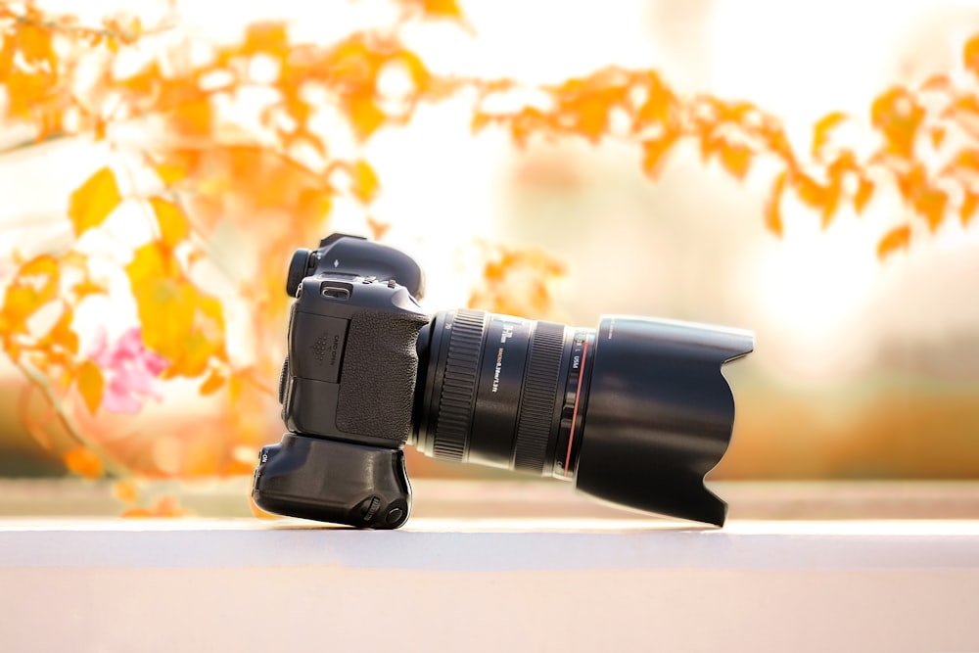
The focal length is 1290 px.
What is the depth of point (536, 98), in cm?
107.6
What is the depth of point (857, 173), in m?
1.141
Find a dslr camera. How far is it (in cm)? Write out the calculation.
Position in the image: (484, 398)
Endpoints: (280, 379), (730, 418)
Apparent size = sqrt((730 - 280)**2 + (418 - 379)**2) = 452 px
Real size ~ 24.3 cm
Distance from the camera = focal length * real size / apparent size = 1290 * 24.3 / 452 = 69.4 cm
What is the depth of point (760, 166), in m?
1.147
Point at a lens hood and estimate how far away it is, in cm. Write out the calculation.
Position in the image: (659, 415)
Endpoints: (647, 509), (671, 321)
Apparent size = sqrt((671 - 647)**2 + (509 - 321)**2) = 190 px
Real size ~ 10.2 cm
Distance from the camera = focal length * real size / apparent size = 1290 * 10.2 / 190 = 69.3 cm
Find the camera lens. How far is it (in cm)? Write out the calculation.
Position in the image: (584, 404)
Endpoints: (420, 378), (731, 425)
Apparent size = sqrt((731 - 420)**2 + (425 - 378)**2) = 315 px
Real size ~ 17.1 cm
Distance from the camera = focal length * real size / apparent size = 1290 * 17.1 / 315 = 70.0 cm
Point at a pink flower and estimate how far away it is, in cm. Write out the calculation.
Position in the image: (127, 371)
Endpoints: (104, 327), (137, 412)
Apparent size = sqrt((137 - 104)**2 + (412 - 327)**2) = 91 px
Real size ~ 7.3 cm
Distance from the camera = focal length * real size / apparent size = 1290 * 7.3 / 91 = 103.5 cm
